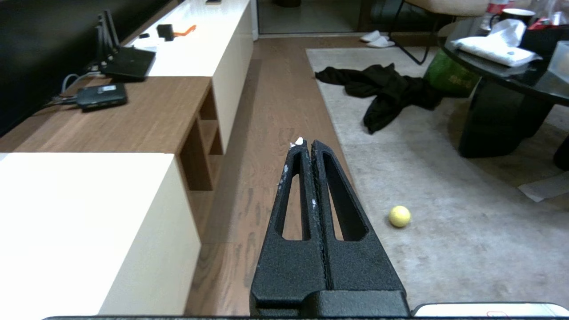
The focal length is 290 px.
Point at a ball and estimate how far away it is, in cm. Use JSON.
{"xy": [400, 214], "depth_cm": 89.6}
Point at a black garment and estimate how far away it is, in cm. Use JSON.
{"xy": [400, 90], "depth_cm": 150.7}
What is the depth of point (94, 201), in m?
0.459
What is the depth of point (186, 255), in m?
0.636
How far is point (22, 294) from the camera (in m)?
0.349
